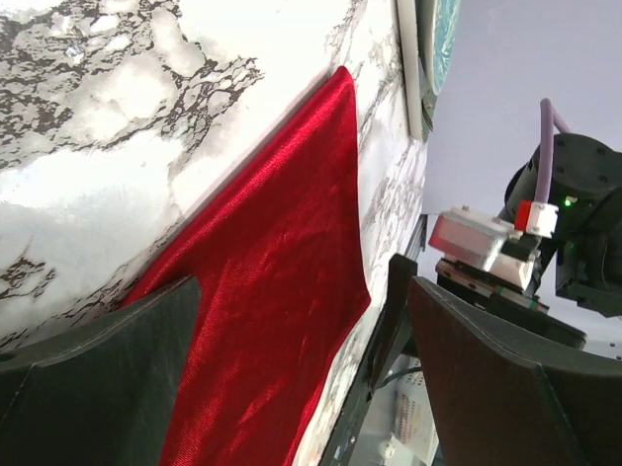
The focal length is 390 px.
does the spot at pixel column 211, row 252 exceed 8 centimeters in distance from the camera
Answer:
Yes.
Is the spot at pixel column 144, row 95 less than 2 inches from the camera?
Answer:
No.
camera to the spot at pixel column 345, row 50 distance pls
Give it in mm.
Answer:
Roughly 266 millimeters from the viewpoint.
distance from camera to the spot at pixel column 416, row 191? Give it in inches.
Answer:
Depth: 27.5 inches.
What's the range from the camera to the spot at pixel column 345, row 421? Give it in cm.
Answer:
47.3 centimeters from the camera.
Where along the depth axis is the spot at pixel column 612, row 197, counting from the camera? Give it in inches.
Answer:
The spot at pixel column 612, row 197 sits about 10.1 inches away.
